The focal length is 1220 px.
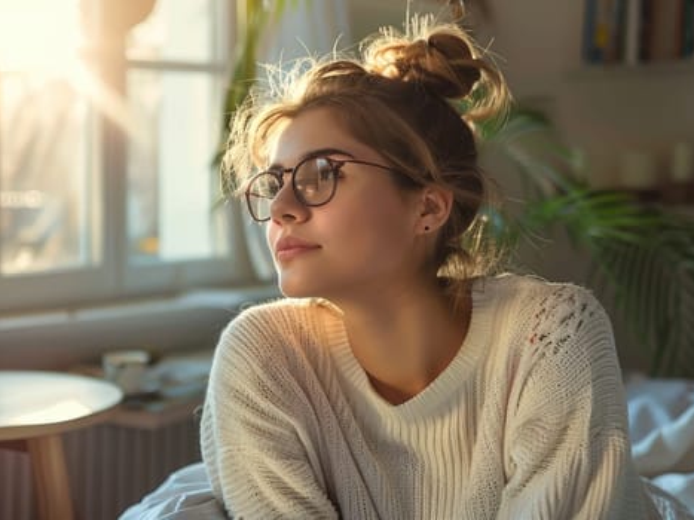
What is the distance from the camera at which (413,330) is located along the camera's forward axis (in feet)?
5.31

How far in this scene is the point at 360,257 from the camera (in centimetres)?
151

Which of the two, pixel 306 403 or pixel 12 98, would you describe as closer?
pixel 306 403

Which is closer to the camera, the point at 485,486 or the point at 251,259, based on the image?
the point at 485,486

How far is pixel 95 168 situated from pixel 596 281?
5.23ft

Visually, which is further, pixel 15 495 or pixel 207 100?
pixel 207 100

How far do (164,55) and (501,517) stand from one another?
6.12 feet

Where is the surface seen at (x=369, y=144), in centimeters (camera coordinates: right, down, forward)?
(3, -15, 154)

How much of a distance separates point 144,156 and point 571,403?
178cm

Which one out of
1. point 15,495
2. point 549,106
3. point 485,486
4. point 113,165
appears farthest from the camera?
point 549,106

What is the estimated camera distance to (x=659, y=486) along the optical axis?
6.57 ft

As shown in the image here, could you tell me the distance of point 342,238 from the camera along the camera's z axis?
150 cm

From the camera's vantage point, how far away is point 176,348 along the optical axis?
295cm

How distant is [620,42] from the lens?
3596mm

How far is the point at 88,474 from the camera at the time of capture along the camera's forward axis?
2.56 metres

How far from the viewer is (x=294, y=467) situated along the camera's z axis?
152 centimetres

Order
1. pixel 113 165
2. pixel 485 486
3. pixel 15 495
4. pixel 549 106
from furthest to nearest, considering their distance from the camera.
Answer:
pixel 549 106 → pixel 113 165 → pixel 15 495 → pixel 485 486

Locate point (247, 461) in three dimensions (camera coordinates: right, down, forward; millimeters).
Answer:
(-126, 254, 1535)

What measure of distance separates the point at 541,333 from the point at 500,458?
167 millimetres

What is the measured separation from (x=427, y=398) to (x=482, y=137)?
2.26 feet

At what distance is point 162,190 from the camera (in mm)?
3091

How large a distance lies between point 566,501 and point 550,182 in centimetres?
213

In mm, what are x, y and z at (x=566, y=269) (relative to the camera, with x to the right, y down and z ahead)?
(676, 30, 3771)
